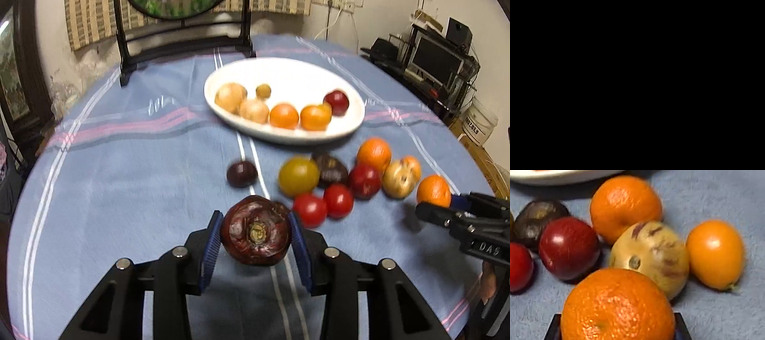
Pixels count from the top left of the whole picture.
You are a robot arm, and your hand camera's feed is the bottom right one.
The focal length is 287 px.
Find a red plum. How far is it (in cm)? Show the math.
Position in the image: (570, 248)
Endpoints: (544, 264), (595, 232)
Apparent size = √((595 − 544)² + (264 − 232)²) = 60 px
True size ≈ 3.7 cm
Distance from the camera = focal length × true size / apparent size = 287 × 3.7 / 60 = 17.7 cm
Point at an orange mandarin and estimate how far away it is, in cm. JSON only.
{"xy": [618, 325], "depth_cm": 9.6}
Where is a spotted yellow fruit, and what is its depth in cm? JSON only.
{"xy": [652, 257], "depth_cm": 14.3}
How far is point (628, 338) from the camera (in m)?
0.095
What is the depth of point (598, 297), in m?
0.102
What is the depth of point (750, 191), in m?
0.196
